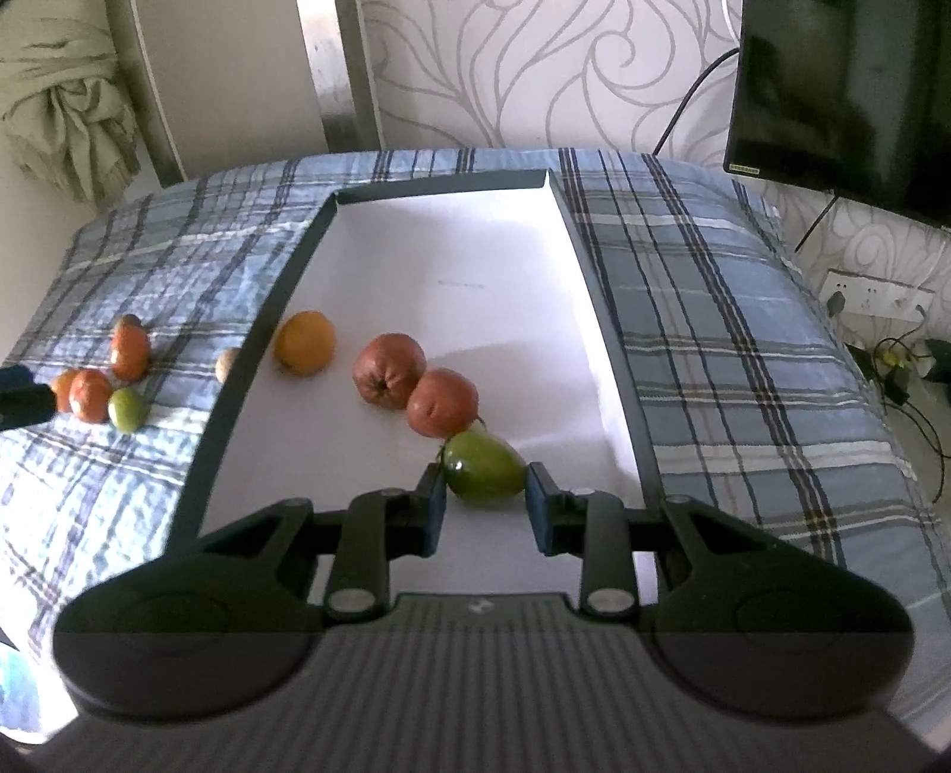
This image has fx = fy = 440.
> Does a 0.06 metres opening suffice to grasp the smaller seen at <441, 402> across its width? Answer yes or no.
Yes
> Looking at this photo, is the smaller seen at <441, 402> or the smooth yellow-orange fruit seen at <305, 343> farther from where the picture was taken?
The smooth yellow-orange fruit
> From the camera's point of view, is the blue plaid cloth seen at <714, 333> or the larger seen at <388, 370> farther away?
The blue plaid cloth
